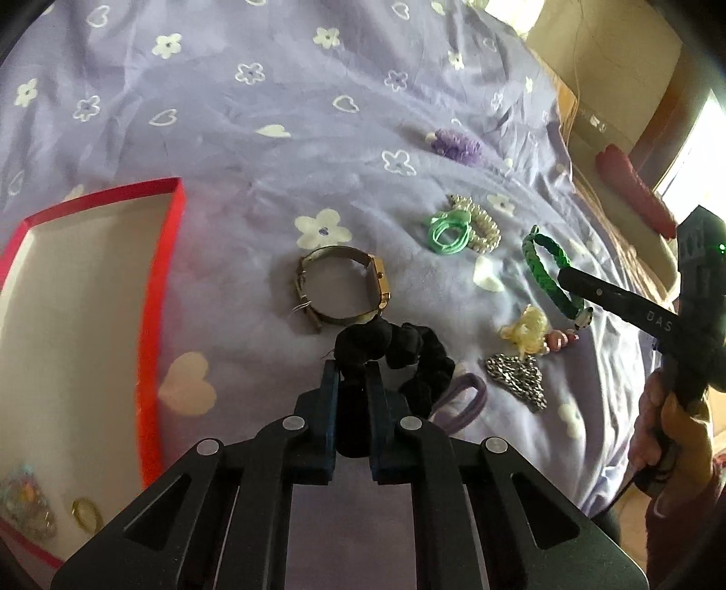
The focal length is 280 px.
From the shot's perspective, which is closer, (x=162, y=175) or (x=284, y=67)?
(x=162, y=175)

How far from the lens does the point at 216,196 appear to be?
0.207 m

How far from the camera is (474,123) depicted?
1.482ft

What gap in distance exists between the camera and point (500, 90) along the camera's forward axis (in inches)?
16.30

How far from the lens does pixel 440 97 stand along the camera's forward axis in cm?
40.8

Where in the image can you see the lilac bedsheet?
[272, 150]

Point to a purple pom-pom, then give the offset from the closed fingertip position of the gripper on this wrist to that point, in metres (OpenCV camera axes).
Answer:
(456, 143), offset (0.145, -0.247, 0.190)

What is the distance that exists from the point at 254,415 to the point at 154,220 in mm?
172

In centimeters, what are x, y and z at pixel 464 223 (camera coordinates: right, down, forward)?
(10.3, -6.8, 23.3)

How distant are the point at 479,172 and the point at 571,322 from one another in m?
0.243

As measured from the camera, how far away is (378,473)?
6.4cm

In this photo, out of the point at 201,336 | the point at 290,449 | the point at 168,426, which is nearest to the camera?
the point at 290,449

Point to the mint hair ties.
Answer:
(447, 234)

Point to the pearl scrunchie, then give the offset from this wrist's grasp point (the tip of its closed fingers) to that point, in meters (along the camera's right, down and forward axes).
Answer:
(481,223), offset (0.137, -0.114, 0.132)

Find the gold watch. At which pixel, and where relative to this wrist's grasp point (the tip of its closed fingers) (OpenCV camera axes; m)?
[340,291], offset (-0.006, -0.040, 0.057)

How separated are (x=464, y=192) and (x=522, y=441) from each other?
0.276 meters

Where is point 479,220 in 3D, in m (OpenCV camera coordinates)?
(0.136, -0.083, 0.265)

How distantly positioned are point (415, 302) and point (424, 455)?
14.1cm

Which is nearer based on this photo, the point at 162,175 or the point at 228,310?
the point at 228,310

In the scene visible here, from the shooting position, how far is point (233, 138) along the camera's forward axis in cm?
23.9

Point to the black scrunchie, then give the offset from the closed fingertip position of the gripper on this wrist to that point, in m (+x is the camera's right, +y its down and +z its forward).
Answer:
[399,354], offset (0.023, -0.009, -0.004)

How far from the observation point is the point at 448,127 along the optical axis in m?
0.410

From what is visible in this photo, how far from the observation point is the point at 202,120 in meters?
0.240
